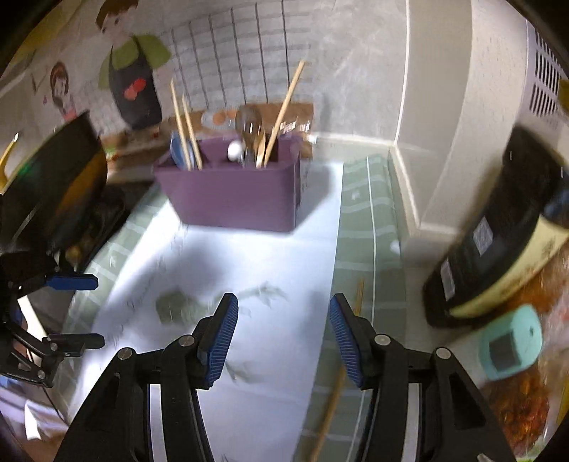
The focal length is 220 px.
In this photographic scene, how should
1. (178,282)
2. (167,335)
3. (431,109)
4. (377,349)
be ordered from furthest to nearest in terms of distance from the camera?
(178,282), (167,335), (431,109), (377,349)

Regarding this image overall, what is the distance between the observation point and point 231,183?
234 mm

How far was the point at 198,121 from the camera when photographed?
0.379 metres

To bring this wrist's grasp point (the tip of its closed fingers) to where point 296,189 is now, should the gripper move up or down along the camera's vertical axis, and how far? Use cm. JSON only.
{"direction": "up", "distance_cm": 10.4}

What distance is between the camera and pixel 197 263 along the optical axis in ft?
0.904

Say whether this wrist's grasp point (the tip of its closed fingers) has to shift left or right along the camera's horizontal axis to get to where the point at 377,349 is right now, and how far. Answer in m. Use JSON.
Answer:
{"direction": "right", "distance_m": 0.034}

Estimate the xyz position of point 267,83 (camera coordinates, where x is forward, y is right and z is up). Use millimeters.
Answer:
(297, -27, 266)

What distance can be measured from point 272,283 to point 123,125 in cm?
56.3

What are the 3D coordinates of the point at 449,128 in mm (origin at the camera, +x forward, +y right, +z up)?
(134, 149, 102)

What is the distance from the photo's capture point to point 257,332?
0.701 ft

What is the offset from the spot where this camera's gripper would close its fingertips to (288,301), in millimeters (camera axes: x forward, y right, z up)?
(104, 4, -29)

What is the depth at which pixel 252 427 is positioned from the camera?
0.147 metres

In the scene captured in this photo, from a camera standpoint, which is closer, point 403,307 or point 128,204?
point 403,307

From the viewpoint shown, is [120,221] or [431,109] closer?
[431,109]

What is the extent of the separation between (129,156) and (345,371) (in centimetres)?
68.8

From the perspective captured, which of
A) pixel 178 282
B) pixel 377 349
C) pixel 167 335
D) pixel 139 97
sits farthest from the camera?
pixel 139 97

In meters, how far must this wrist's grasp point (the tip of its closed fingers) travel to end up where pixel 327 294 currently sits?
0.116

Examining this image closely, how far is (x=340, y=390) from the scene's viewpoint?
16.4 centimetres

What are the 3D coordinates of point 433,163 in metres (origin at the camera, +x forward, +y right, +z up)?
(0.179, 0.156, 0.082)

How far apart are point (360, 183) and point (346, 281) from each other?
0.169 meters

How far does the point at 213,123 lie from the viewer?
379 mm

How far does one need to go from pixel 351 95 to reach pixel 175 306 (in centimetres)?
40.1

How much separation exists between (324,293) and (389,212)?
0.140 meters

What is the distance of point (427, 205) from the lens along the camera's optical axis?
0.638ft

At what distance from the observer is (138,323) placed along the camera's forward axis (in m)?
0.222

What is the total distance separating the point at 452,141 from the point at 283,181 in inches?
6.87

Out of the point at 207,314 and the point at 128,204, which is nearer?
the point at 207,314
